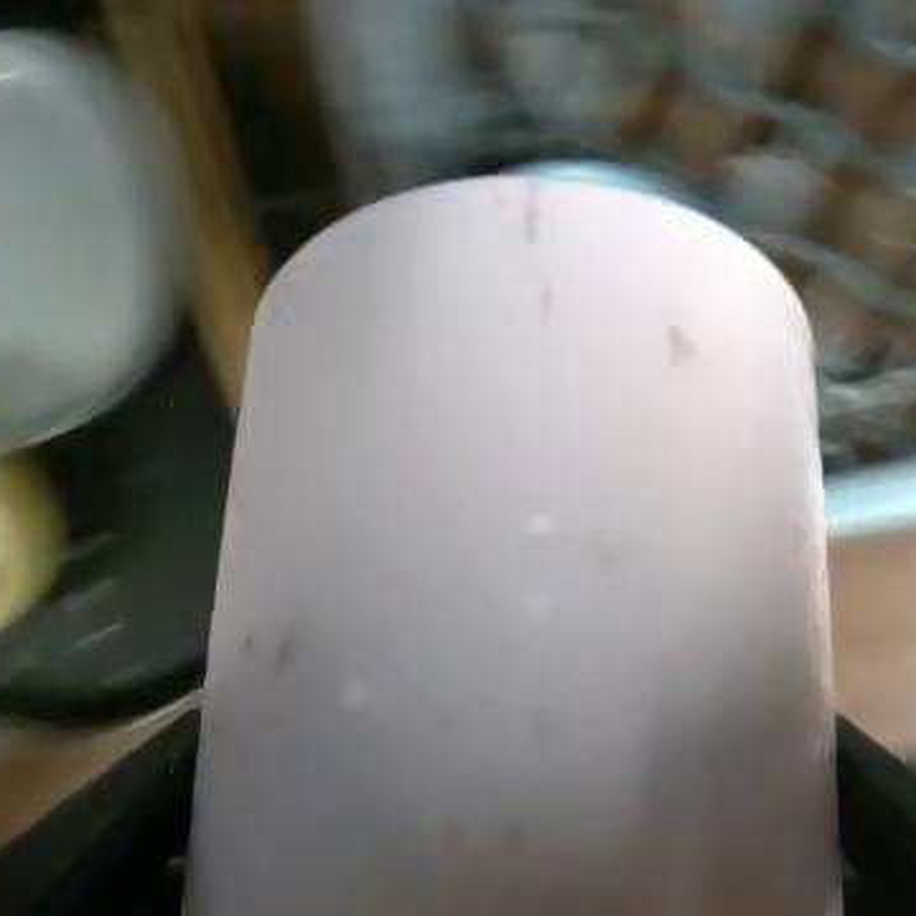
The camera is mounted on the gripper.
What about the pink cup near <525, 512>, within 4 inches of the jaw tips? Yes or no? Yes
